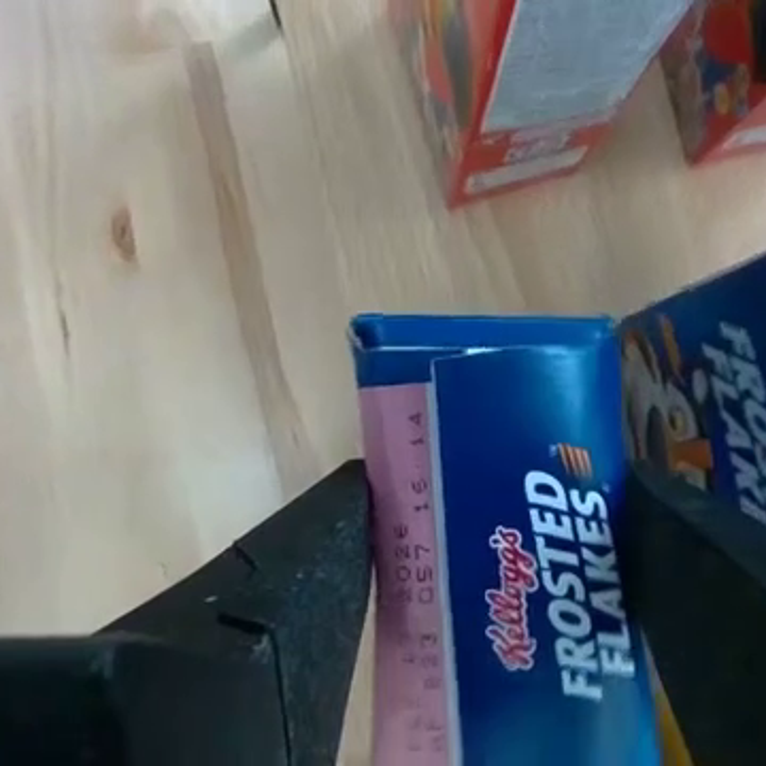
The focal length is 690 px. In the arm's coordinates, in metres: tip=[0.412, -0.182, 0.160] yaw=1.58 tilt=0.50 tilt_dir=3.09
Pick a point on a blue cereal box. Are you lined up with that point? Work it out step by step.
Blue cereal box: pixel (509, 650)
Where the gripper would land: (515, 496)
Offset right in the image ≈ -0.003 m
Offset up in the image ≈ -0.020 m
Image right, in the arm's axes = (cos(yaw), sin(yaw)) = (cos(1.58), sin(1.58)) = (-0.009, 1.000)
Image up, in the arm's axes = (-sin(yaw), cos(yaw)) = (-1.000, -0.009)
Move = offset right × image right + offset up × image up = -0.003 × (-0.009, 1.000) + (-0.020) × (-1.000, -0.009) = (0.020, -0.003) m
New position = tip + move = (0.412, -0.182) + (0.020, -0.003) = (0.432, -0.185) m
Distance to move = √(0.020² + (-0.003)²) = 0.02022 m
Lined up (within 0.02 m)? 0.02022 ≥ 0.02, so no
